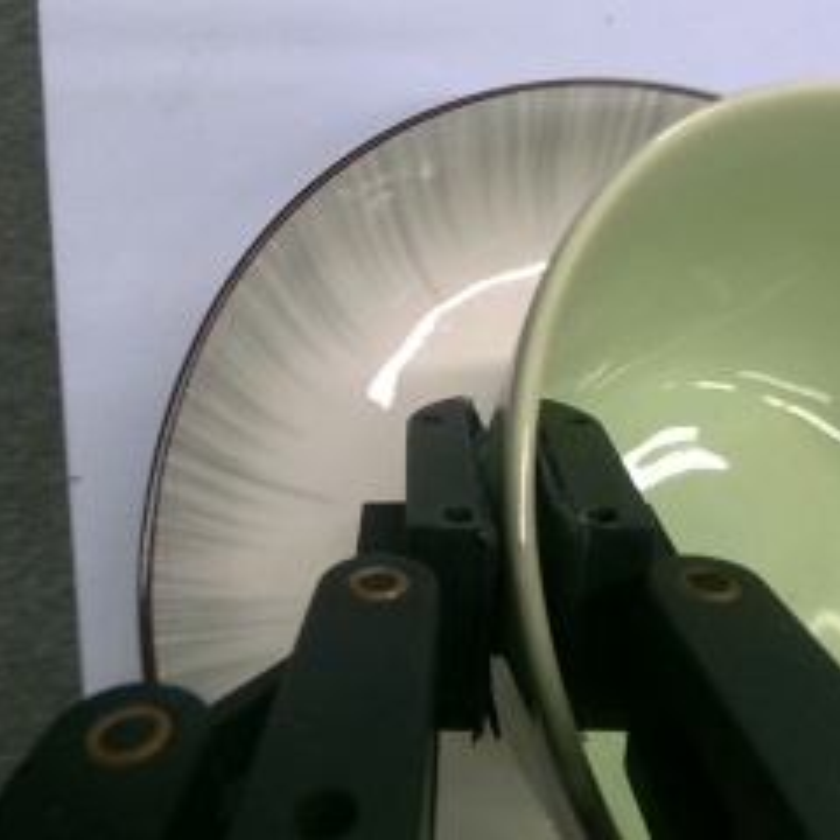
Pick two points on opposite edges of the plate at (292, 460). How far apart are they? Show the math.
Actual size ≈ 12.0 cm
Edge pixels: (151, 639), (542, 84)
Size in pixels = √((542 − 151)² + (639 − 84)²) = 679 px
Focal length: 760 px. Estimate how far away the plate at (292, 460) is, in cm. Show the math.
Distance from the camera = focal length × actual size / size in pixels = 760 × 12.0 / 679 = 13.4 cm
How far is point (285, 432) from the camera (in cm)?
13.4
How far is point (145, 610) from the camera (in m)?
0.12
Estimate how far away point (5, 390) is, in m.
0.74
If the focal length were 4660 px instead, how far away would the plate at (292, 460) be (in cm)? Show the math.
Distance from the camera = focal length × actual size / size in pixels = 4660 × 12.0 / 679 = 82.4 cm
